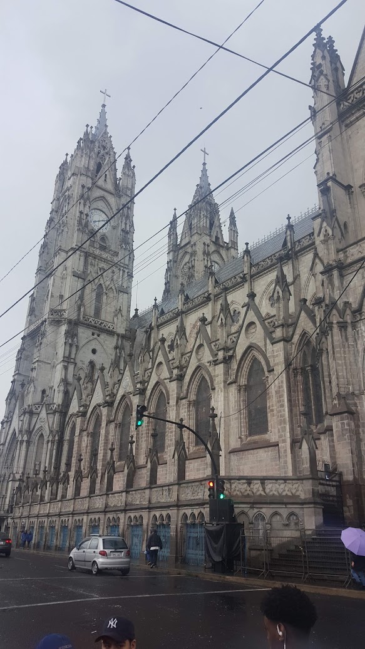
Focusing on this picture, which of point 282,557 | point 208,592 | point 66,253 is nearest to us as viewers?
point 208,592

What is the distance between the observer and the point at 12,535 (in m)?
41.0

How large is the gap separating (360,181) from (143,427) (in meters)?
20.0

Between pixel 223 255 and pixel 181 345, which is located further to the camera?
pixel 223 255

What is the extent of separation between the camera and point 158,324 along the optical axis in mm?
43500

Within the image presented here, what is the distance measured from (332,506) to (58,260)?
4105 centimetres

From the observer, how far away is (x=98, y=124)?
64.7 meters

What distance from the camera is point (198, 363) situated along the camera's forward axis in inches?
1150

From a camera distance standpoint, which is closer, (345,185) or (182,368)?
(345,185)

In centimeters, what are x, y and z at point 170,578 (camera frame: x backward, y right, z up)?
(-1549, -37, -796)

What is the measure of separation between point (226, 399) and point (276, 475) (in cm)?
686

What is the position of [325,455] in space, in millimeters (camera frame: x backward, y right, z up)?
(-20109, 5809, -5312)

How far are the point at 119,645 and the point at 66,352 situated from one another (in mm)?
45220

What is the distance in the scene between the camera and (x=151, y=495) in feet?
81.8

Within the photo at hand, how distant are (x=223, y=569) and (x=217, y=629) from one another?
30.1 feet

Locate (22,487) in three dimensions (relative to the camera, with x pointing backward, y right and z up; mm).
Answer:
(-42875, -13851, -14150)

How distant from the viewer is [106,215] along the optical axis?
56.4 m

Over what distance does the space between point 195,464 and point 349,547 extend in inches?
634

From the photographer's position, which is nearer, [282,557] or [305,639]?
[305,639]

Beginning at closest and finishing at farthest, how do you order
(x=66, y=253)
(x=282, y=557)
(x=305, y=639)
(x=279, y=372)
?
(x=305, y=639), (x=282, y=557), (x=279, y=372), (x=66, y=253)

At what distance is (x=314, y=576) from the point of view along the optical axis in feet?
46.5

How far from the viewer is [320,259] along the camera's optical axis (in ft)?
75.5

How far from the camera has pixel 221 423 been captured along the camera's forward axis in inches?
1003
